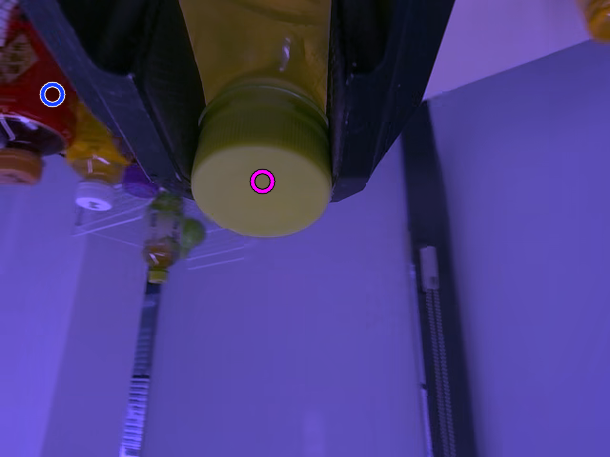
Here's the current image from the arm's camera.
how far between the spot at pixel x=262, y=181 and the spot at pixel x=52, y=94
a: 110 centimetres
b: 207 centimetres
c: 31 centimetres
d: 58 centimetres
c

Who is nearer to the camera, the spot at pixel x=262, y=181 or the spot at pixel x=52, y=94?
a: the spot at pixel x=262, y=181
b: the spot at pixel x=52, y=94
a

